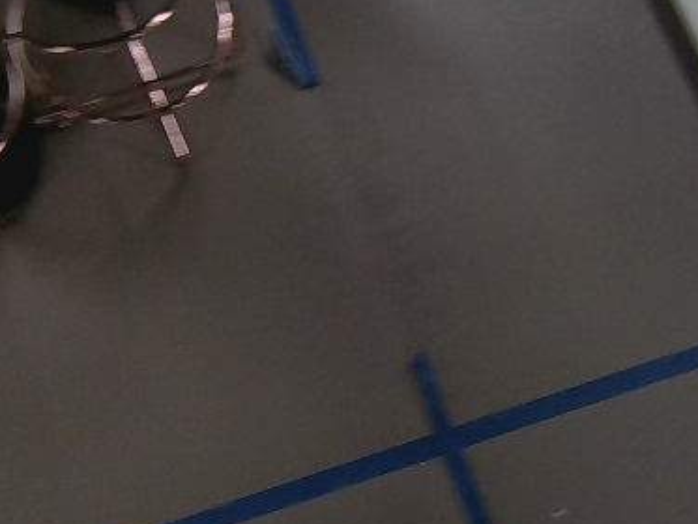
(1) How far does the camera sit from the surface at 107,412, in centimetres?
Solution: 37.5 cm
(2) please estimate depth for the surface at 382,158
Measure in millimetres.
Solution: 406 mm
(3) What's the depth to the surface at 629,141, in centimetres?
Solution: 41.0 cm
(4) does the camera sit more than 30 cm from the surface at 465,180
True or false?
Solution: true
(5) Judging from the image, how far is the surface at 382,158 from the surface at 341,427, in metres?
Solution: 0.125 m
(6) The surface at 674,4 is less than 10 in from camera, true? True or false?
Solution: false
